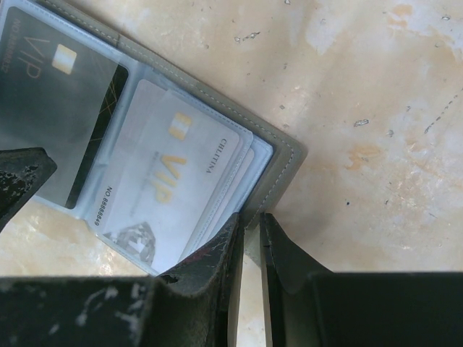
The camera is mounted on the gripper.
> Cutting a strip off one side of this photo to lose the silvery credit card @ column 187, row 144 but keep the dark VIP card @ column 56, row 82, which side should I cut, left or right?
right
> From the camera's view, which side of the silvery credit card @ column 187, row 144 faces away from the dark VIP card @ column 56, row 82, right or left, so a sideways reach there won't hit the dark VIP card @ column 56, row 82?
right
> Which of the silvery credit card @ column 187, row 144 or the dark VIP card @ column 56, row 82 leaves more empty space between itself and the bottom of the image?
the dark VIP card
